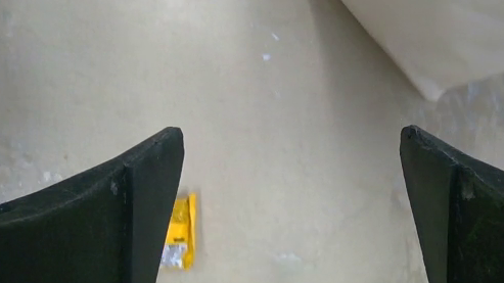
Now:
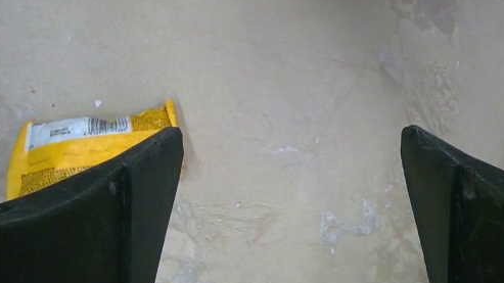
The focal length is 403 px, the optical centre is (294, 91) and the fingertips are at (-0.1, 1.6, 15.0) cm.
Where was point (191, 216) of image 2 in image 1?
out of view
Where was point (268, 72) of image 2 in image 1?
[289, 179]
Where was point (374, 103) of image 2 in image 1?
[379, 227]
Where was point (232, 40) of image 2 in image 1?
[264, 142]
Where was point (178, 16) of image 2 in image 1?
[220, 110]
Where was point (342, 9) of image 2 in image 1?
[371, 131]
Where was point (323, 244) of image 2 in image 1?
out of view
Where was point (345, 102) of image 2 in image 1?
[352, 221]
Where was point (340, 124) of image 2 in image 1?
[344, 241]
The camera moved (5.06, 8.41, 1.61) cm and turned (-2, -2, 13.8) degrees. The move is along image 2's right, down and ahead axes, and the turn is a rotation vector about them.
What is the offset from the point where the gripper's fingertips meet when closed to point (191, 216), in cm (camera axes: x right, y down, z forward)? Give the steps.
Same point in image 1: out of view, so can't triangulate
Depth ~ 33.5 cm
Right of the camera = (x - centre x) * depth / focal length = (191 - 294) * 33.5 / 403 = -8.6 cm
Down from the camera = (y - centre y) * depth / focal length = (216 - 91) * 33.5 / 403 = 10.4 cm
Offset = (right, down, depth) - fingertips = (-8.6, 10.4, 33.5) - (-0.1, 1.6, 15.0) = (-8.5, 8.8, 18.5) cm
Between the fingers? no
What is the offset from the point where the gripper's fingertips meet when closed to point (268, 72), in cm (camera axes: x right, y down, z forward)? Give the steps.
Same point in image 1: (289, 179)
Lens distortion: small
Without the rotation = (289, 179) rotated by (2, 2, -13.8) degrees = (322, 162)
Disparity in y = 162 - 72 = 90 px
Pixels from centre = 162 - 91 = 71 px
Depth = (focal length * move down - pixels from centre * move ahead) / disparity = (403 * 8.41 - 71 * 1.61) / 90 = (3389.23 - 114.31) / 90 = 3274.92 / 90 = 36.4 cm
Right of the camera = (x - centre x) * depth / focal length = (268 - 294) * 36.4 / 403 = -2.3 cm
Down from the camera = (y - centre y) * depth / focal length = (72 - 91) * 36.4 / 403 = -1.7 cm
Offset = (right, down, depth) - fingertips = (-2.3, -1.7, 36.4) - (-0.1, 1.6, 15.0) = (-2.2, -3.3, 21.4) cm
Between the fingers? no
